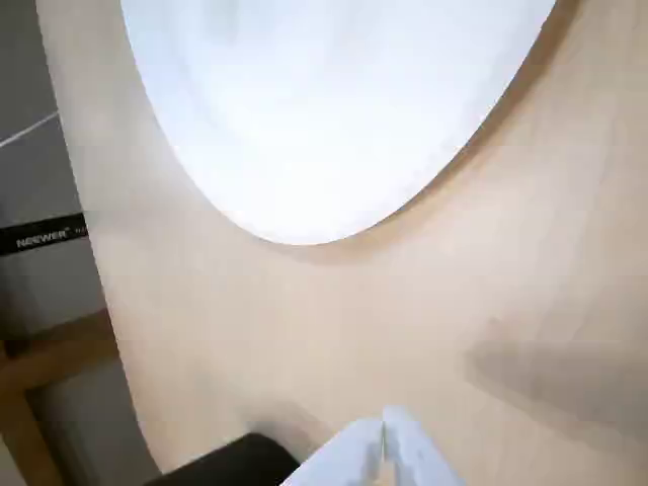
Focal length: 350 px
For this image, is the plate at (x=334, y=100) less than 40 mm away from the camera? Return JSON.
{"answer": false}
Give me the depth of point (x=138, y=123). (Unit: millimeters) No need to be exact. Return JSON.
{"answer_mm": 187}
Tell me how far into the scene point (x=292, y=419) sits, measured from the camera. (Unit: millimeters) No need to be exact. Return JSON.
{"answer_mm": 157}
Give me the direct distance from the plate at (x=334, y=100) to point (x=226, y=407). (Unit: millimeters) No need to be exact. Return JSON.
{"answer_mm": 181}
checking depth order, point (x=257, y=210) or point (x=520, y=156) nearer the camera? Return JSON.
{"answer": "point (x=520, y=156)"}
Check if point (x=309, y=183) is closer to camera than point (x=226, y=407). Return JSON.
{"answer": true}
